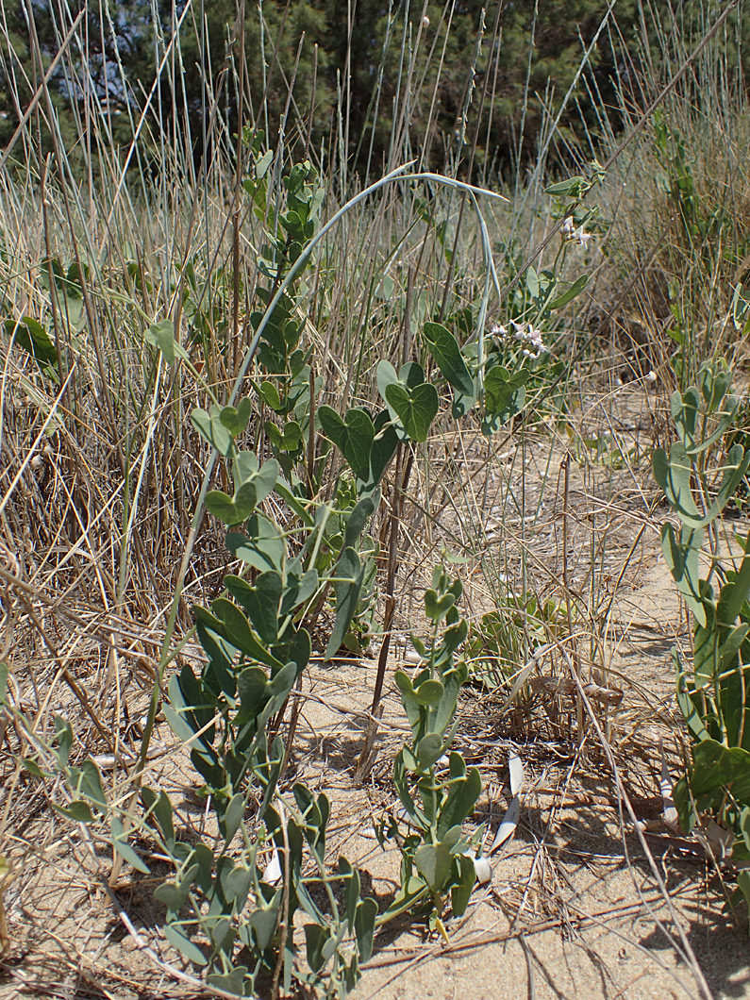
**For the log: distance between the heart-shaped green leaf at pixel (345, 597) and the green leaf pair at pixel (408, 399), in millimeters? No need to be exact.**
135

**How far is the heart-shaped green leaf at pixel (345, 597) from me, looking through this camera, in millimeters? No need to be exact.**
695

